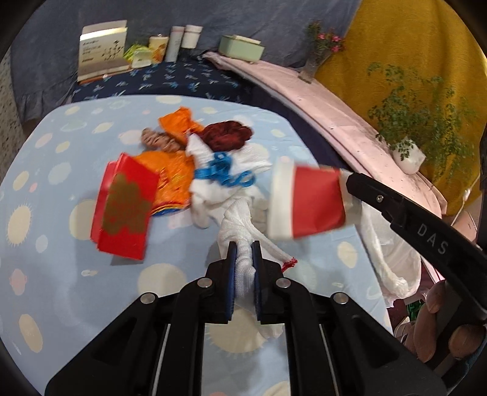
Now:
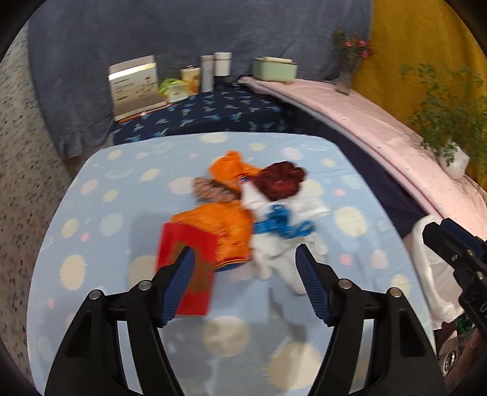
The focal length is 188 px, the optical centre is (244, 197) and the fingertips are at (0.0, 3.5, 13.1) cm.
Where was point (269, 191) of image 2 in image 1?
[213, 142]
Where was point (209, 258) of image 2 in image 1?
[147, 196]
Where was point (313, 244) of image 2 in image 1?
[253, 199]
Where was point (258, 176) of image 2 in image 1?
[205, 130]
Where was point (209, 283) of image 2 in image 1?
[147, 226]
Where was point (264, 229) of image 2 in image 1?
[204, 175]
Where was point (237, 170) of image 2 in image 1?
[186, 126]
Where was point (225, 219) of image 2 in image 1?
[169, 166]
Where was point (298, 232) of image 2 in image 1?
[238, 182]
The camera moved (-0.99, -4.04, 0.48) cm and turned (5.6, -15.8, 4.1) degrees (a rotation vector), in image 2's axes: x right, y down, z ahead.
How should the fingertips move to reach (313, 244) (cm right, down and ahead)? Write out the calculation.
Match in image 1: (253, 199)
Lens distortion: too large to triangulate
Estimated depth ≈ 23.3 cm
Right of the camera ≈ 9.2 cm
Down from the camera ≈ 6.3 cm
Offset = (right, down, depth) - fingertips = (9.2, 6.3, 23.3) - (0.0, 3.5, 13.1) = (9.2, 2.8, 10.2) cm
Would the fingertips close on that exact spot? no
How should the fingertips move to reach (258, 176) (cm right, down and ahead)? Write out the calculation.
Match in image 1: (205, 130)
Lens distortion: too large to triangulate
Estimated depth ≈ 25.9 cm
Right of the camera = (x - centre x) * depth / focal length = (258 - 244) * 25.9 / 188 = 1.9 cm
Down from the camera = (y - centre y) * depth / focal length = (176 - 197) * 25.9 / 188 = -2.9 cm
Offset = (right, down, depth) - fingertips = (1.9, -2.9, 25.9) - (0.0, 3.5, 13.1) = (1.9, -6.4, 12.8) cm
Would the fingertips close on that exact spot? no
